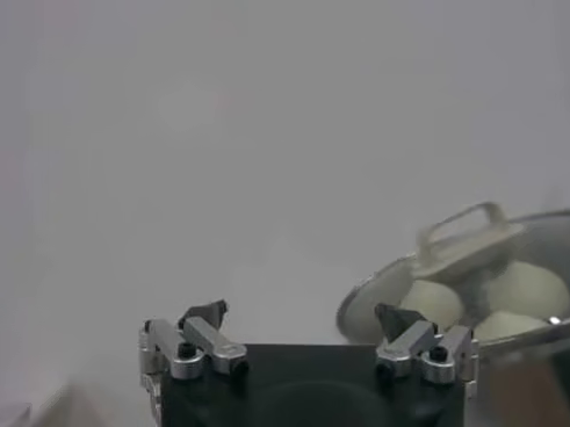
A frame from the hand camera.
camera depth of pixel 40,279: 27.3 inches
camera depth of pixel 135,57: 26.8 inches
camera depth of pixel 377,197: 28.1 inches
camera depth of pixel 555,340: 9.8 inches
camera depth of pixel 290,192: 28.0 inches
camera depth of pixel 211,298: 27.6 inches
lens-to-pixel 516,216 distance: 27.6 inches
